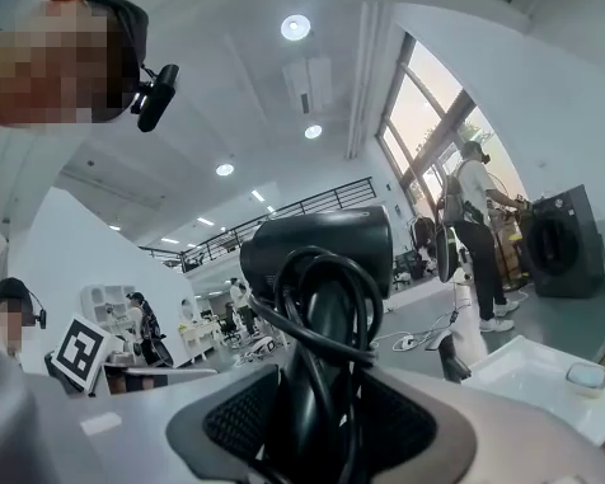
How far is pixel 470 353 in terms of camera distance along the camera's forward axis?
3.025ft

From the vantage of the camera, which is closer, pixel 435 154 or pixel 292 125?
pixel 435 154

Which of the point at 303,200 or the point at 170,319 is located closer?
the point at 170,319

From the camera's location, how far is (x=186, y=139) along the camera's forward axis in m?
4.732

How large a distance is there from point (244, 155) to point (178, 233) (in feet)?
13.836

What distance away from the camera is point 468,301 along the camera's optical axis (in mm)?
1728

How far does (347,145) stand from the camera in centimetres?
638.2

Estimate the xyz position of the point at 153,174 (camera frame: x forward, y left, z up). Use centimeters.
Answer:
(523.6, 466.7, 222.6)

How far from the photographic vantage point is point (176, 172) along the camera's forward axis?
5576 mm

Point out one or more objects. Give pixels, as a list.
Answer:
- wound black cord [339, 327]

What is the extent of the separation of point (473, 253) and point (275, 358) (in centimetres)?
267.3

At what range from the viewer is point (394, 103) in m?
4.057

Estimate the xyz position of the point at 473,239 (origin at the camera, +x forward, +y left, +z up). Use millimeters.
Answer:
(1132, -1266, 61)

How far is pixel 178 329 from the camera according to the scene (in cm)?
368.6

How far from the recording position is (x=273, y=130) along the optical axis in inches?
214.48

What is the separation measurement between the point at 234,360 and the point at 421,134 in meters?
5.936

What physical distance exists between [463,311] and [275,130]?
6.192 metres

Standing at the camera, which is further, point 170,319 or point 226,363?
point 170,319
